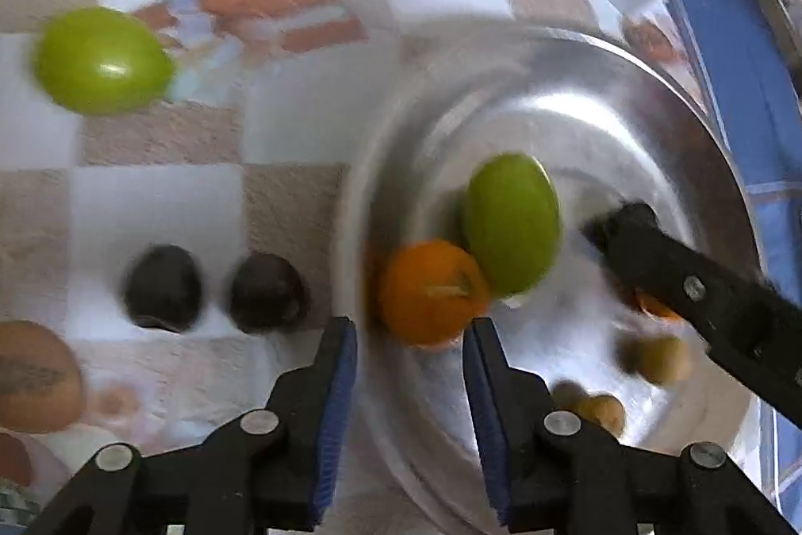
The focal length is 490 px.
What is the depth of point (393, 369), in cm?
15.8
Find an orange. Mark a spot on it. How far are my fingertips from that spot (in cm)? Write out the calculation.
Where the fingertips would meet: pixel (403, 329), depth ≈ 13.1 cm
Orange: pixel (433, 290), depth ≈ 14.9 cm
Forward = object depth − fingertip depth = 14.9 − 13.1 = 1.8 cm
Right of the fingertips ≈ 0.9 cm
Down from the fingertips ≈ -0.8 cm
Straight-line distance = √(forward² + right² + down²) = √(1.8² + 0.9² + (-0.8)²) = 2.2 cm
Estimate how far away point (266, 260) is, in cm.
15.0
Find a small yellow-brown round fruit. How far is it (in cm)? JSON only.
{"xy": [600, 408], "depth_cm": 17.2}
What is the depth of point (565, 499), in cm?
6.2
